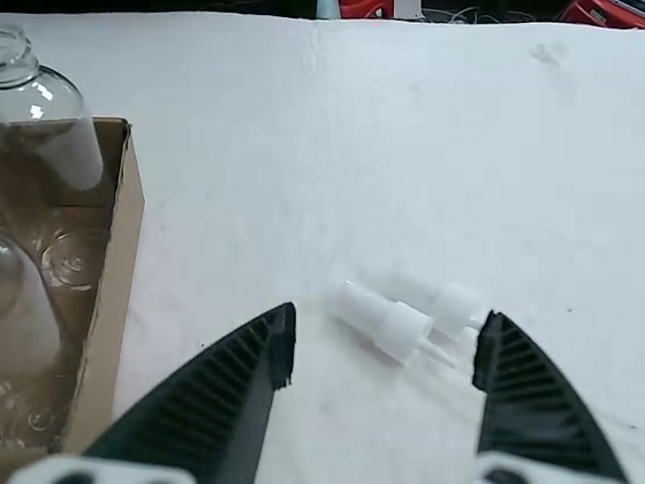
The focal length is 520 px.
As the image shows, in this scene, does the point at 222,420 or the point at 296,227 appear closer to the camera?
the point at 222,420

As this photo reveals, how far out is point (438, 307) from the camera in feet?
0.75

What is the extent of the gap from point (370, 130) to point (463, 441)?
0.19 metres

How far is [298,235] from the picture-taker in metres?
0.26

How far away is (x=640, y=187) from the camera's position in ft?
1.02

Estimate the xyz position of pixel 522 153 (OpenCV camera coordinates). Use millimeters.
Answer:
(122, -54, 322)

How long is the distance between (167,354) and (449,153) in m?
0.20

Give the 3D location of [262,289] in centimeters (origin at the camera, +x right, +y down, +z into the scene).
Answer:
(-2.8, 2.2, 24.1)

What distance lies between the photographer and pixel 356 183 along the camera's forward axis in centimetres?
29.3

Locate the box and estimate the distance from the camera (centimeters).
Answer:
(111, 286), 19.6 centimeters

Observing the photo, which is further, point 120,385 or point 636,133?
point 636,133

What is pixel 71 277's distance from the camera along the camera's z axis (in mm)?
234

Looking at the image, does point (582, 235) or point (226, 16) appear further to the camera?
point (226, 16)

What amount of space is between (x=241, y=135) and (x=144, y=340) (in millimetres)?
142

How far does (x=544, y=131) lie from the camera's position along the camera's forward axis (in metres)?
0.34

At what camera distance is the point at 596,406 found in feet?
0.72

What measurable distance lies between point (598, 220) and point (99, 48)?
13.28 inches

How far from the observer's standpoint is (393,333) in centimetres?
21.5
